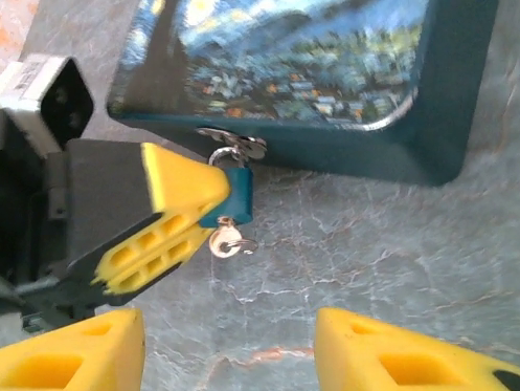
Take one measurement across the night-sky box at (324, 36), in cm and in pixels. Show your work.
Actual size ≈ 18.3 cm
Edges: (136, 11), (484, 58)
Size in pixels = sqrt((484 - 136)^2 + (58 - 11)^2) = 351 px
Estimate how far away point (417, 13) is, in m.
0.12
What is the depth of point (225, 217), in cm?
18.0
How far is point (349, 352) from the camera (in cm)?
7.0
